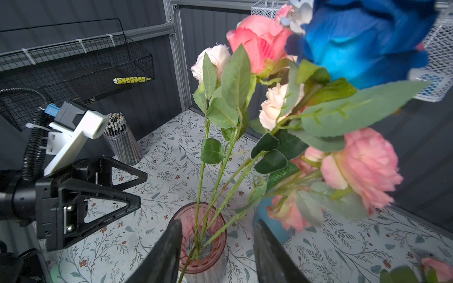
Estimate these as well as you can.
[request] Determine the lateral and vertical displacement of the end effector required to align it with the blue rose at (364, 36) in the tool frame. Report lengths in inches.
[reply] right: 3, up: 4
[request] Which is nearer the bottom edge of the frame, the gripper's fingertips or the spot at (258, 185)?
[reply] the gripper's fingertips
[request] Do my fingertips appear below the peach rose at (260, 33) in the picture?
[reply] yes
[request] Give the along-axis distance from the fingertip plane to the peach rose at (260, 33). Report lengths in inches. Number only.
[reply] 6
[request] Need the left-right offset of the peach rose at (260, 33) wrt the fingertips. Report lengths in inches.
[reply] right: 2
